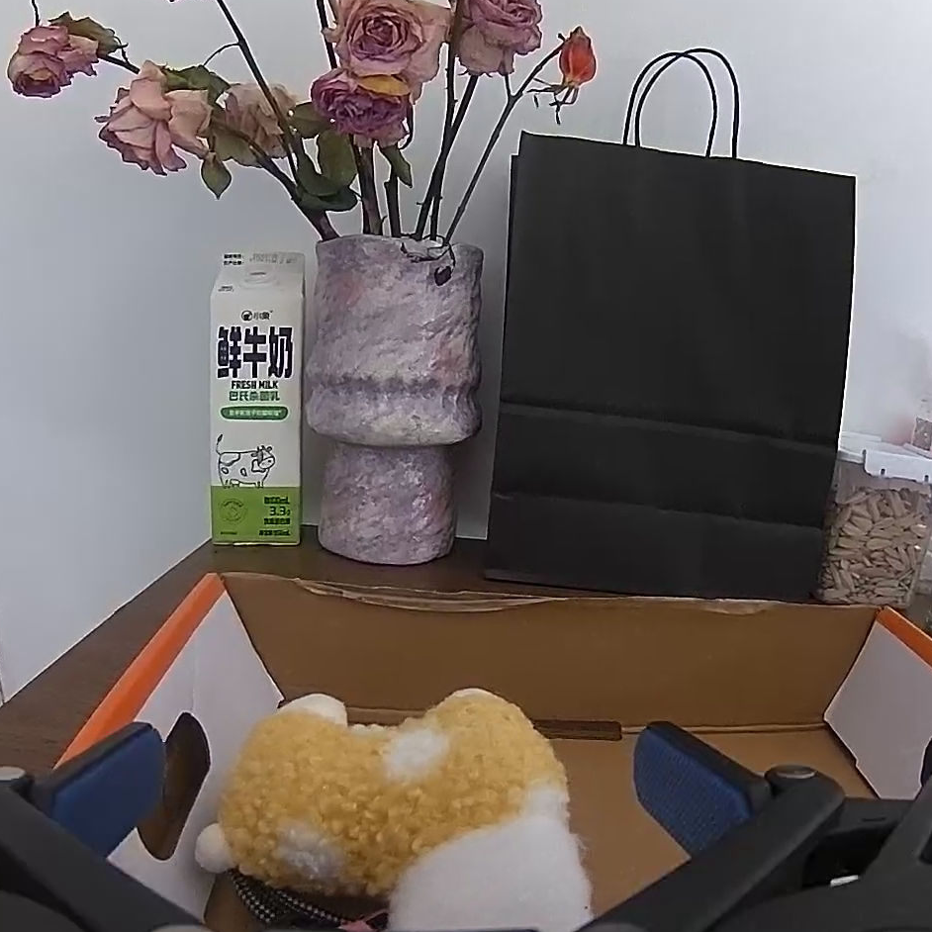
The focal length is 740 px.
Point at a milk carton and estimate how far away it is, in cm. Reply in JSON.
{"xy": [255, 306], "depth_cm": 53.5}
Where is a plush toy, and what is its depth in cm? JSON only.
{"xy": [442, 815], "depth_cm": 18.5}
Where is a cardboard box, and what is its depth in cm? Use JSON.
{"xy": [849, 695], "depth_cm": 32.2}
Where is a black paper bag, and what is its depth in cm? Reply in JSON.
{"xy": [679, 297], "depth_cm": 47.2}
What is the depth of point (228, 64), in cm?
55.1
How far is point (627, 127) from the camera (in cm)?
48.2
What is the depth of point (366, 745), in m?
0.209
